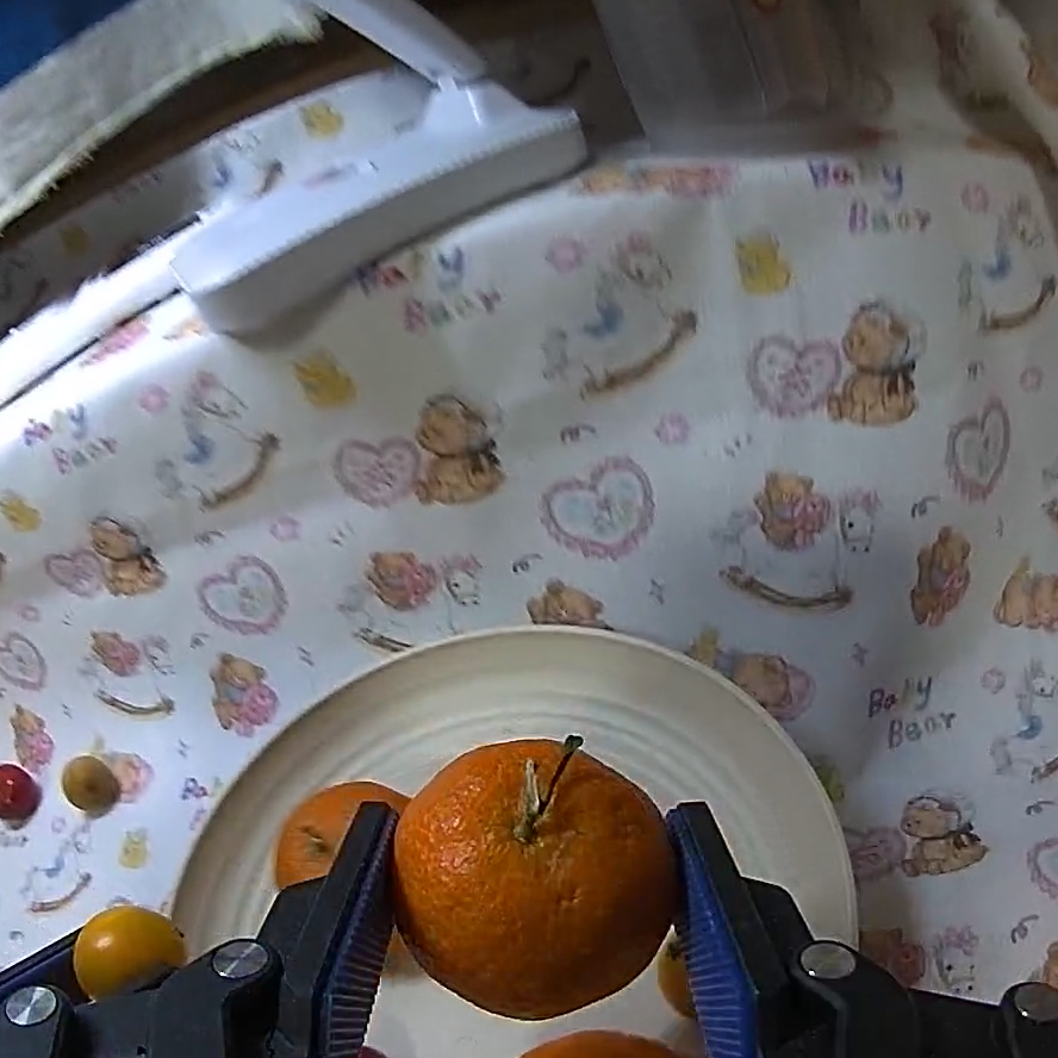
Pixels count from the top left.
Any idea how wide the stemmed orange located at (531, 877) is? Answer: 4.1 centimetres.
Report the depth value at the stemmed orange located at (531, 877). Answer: 9.6 centimetres.
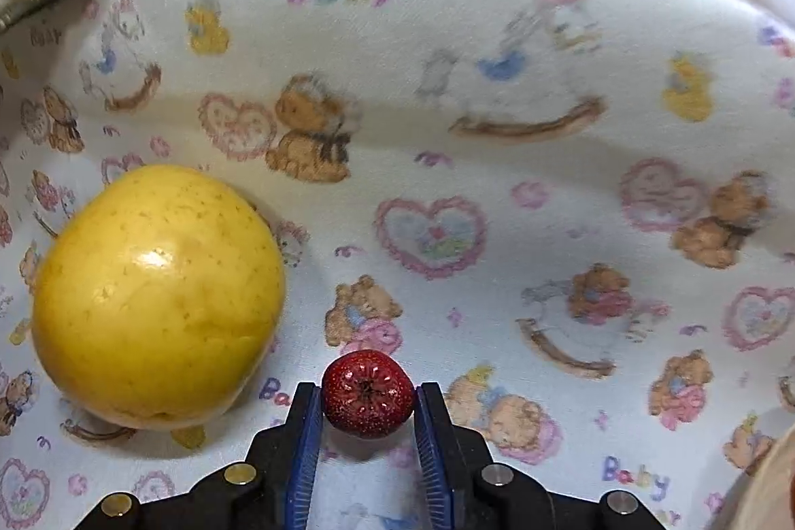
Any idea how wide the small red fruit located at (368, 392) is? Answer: 2.6 centimetres.
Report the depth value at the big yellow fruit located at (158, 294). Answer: 9.2 centimetres.
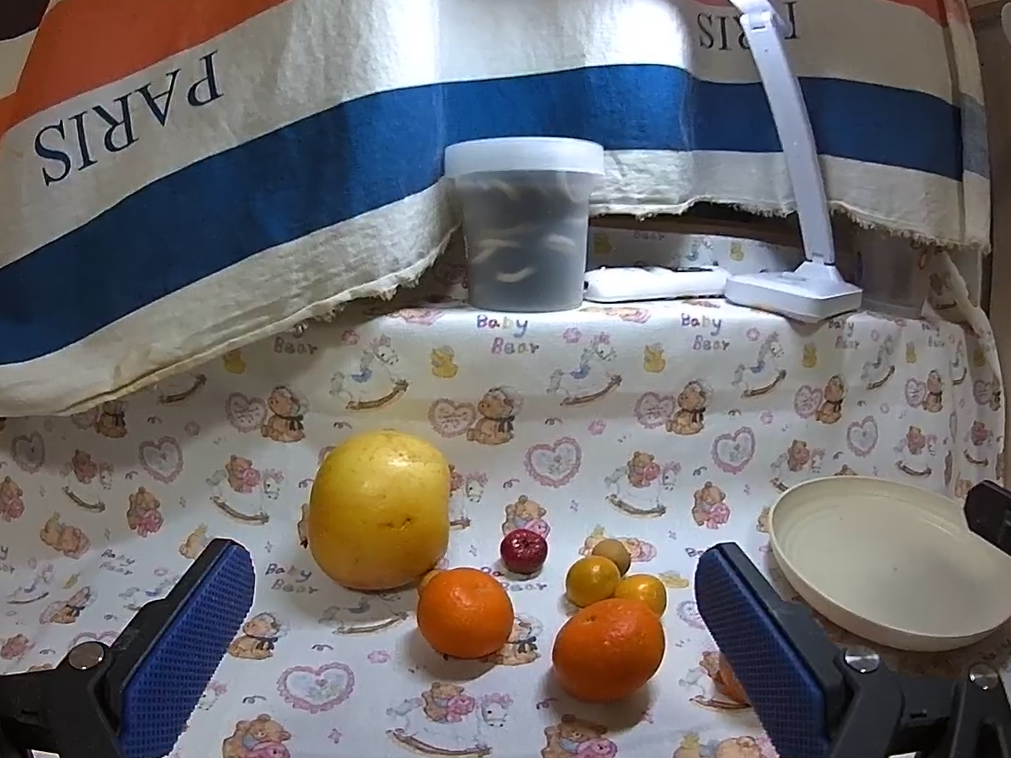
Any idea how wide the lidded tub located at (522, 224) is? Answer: 8.1 centimetres.
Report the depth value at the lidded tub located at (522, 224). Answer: 30.2 centimetres.
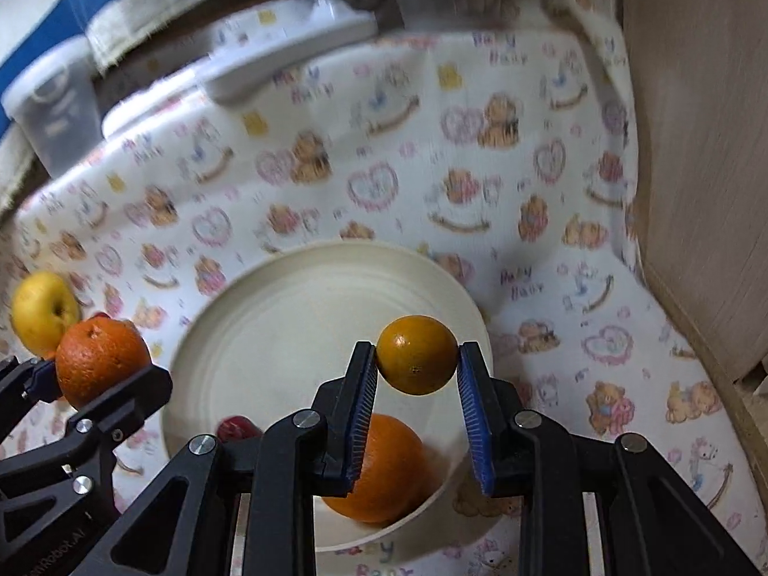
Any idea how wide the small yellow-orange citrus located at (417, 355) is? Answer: 2.7 centimetres.
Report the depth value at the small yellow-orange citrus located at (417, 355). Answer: 11.0 centimetres.
